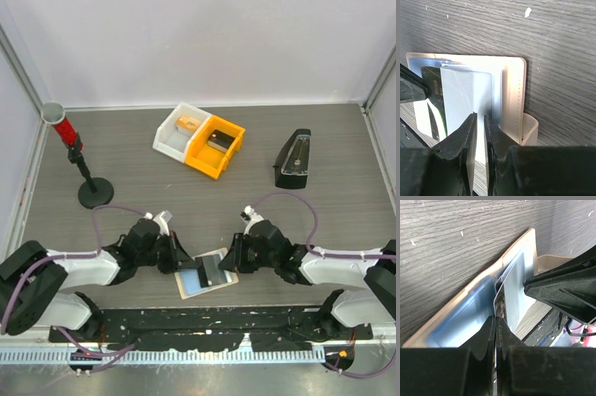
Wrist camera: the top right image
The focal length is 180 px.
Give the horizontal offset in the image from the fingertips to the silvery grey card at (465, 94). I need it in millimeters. left: 12 mm
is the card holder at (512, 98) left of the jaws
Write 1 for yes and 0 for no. 0
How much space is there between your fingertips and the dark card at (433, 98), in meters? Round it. 0.06 m
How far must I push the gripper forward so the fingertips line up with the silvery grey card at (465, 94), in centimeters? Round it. 2 cm
